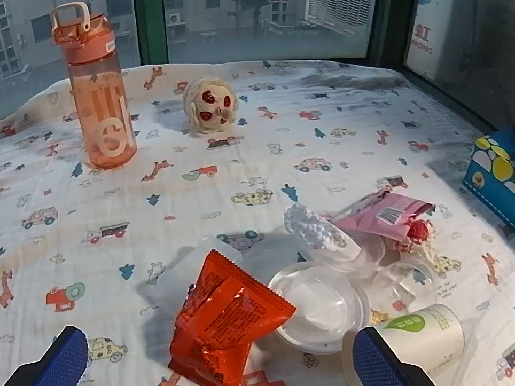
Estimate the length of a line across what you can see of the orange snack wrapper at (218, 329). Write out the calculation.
Real span ≈ 9.9 cm
Edges: (185, 378), (254, 278)
Span in the image = √((254 − 185)² + (378 − 278)²) = 121 px
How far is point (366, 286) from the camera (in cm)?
30.2
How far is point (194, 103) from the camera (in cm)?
45.7
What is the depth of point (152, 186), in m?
0.41
